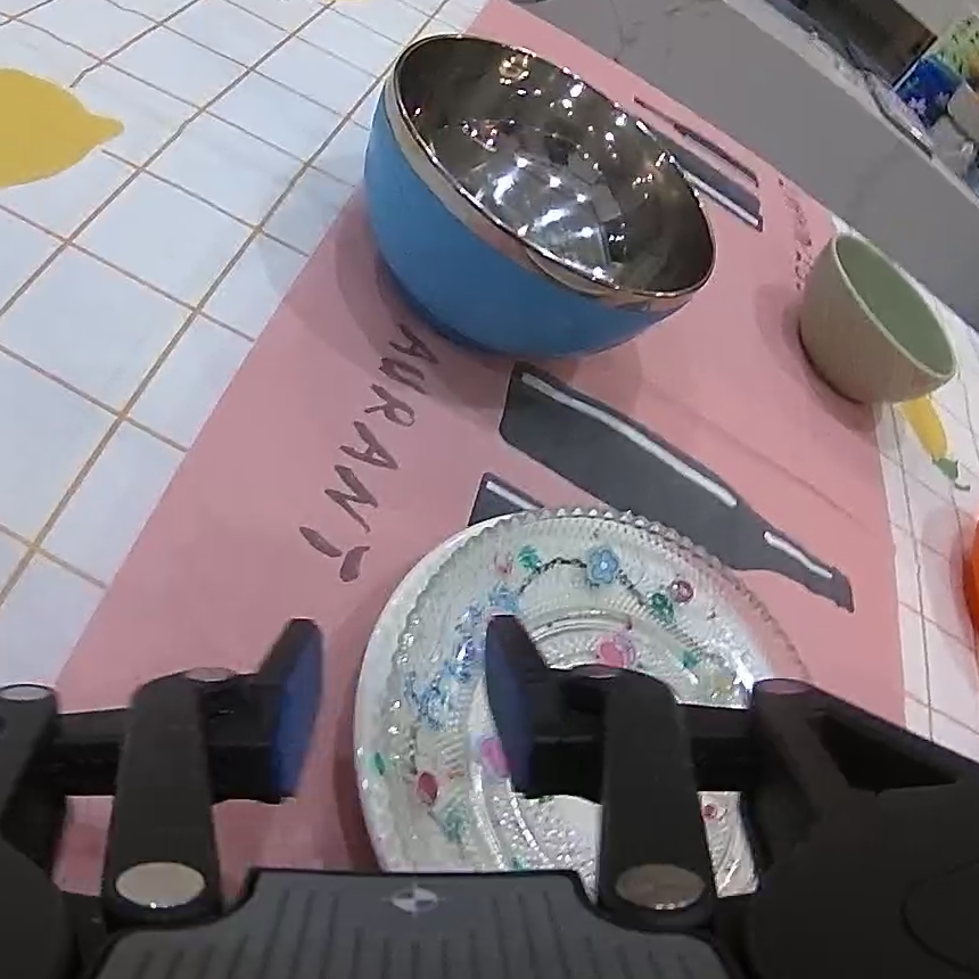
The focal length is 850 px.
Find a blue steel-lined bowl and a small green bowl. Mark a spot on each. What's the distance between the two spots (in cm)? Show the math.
Blue steel-lined bowl: pixel (589, 191), depth ≈ 30.5 cm
Small green bowl: pixel (873, 336), depth ≈ 35.7 cm
Gap across the image ≈ 15.7 cm
Depth gap = 35.7 - 30.5 = 5.2 cm
Distance = √(gap across the image² + depth gap²) = √(15.7² + 5.2²) = 16.5 cm
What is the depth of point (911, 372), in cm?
35.8
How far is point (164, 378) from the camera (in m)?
0.237
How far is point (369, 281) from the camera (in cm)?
29.5
